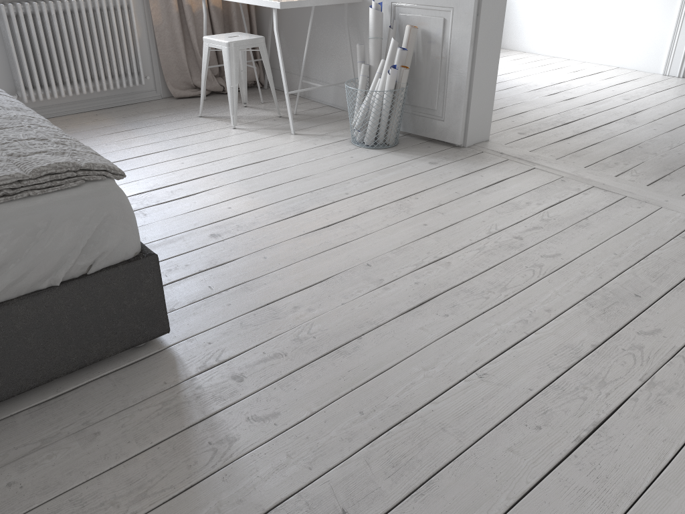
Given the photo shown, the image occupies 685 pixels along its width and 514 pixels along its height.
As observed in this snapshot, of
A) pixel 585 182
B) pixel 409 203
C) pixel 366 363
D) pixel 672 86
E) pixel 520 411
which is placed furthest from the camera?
pixel 672 86

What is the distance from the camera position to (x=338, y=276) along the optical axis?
7.29 ft

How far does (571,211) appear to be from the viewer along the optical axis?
109 inches

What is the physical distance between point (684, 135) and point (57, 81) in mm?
4116

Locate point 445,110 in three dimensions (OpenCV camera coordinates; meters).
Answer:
(0.61, -0.85, 3.50)

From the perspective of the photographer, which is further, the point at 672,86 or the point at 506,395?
the point at 672,86

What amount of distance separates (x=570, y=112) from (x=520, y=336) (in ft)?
9.48

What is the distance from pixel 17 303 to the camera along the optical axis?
4.93ft

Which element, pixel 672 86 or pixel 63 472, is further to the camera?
pixel 672 86

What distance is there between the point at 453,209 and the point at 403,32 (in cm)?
133

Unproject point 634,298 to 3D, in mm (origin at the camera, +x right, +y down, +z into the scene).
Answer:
(1036, 153, 2104)

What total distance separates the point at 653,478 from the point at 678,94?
4.26 m

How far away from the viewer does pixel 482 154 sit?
3453 millimetres

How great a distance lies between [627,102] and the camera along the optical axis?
454 centimetres

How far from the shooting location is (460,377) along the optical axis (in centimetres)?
172

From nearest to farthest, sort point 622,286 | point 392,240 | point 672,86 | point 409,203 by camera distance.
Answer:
1. point 622,286
2. point 392,240
3. point 409,203
4. point 672,86

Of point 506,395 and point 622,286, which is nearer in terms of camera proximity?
point 506,395

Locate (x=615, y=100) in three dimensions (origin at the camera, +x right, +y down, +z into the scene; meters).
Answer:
(2.11, -1.20, 4.59)

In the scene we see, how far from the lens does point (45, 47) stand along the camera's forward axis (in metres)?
3.82

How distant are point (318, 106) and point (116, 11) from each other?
151 cm

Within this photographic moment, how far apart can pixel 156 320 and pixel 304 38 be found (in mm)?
3169

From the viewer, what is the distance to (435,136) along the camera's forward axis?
361 centimetres

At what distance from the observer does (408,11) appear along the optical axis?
3429 mm
